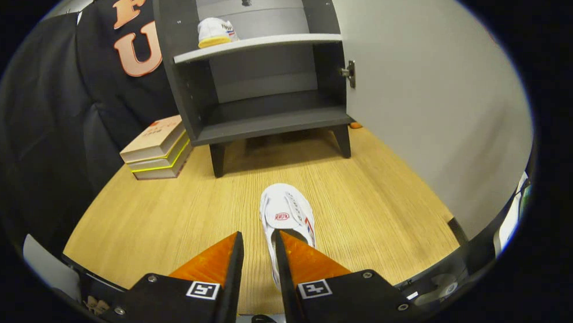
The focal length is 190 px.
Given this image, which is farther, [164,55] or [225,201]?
[225,201]

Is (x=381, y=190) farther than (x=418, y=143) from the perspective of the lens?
Yes

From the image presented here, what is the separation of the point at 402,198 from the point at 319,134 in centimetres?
33.4

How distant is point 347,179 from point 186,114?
0.35 m

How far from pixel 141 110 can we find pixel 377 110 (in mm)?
896

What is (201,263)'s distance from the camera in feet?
0.29

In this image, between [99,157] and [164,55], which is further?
[99,157]

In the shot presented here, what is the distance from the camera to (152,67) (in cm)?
53.7

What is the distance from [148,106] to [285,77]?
61.5cm

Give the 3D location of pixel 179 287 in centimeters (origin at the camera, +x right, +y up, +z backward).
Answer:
(-4.5, -6.6, -5.6)

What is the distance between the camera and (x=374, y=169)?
0.40 meters

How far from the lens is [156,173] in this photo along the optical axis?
425mm

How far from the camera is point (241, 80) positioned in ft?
1.74

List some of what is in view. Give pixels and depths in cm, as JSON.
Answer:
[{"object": "worktop", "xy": [163, 212], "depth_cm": 33.1}]

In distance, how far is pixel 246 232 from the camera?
0.961 ft

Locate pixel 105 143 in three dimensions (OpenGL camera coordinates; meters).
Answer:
(-0.876, 0.099, -0.601)

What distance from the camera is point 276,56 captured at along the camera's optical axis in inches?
19.68

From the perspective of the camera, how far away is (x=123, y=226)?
0.29 m
